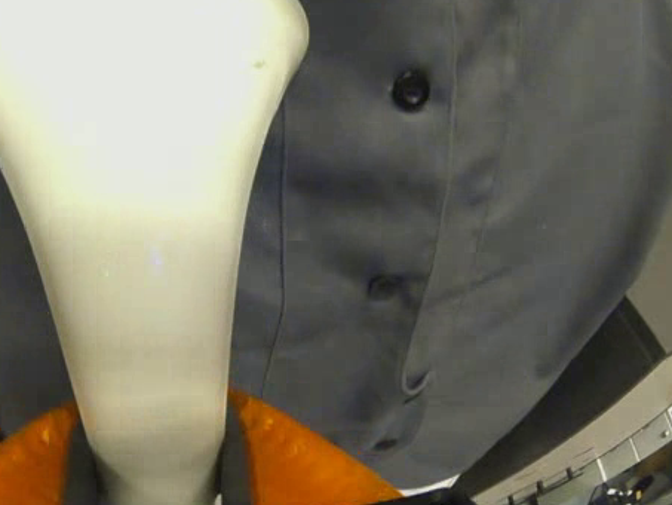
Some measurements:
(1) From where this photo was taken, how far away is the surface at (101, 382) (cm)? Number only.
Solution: 10.0
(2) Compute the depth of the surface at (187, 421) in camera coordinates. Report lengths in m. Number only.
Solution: 0.108
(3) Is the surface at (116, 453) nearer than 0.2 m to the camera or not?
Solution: yes
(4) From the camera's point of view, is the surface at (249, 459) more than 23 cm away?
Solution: no
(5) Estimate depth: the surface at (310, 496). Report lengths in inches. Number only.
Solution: 3.7
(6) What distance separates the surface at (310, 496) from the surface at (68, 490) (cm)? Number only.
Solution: 5.2
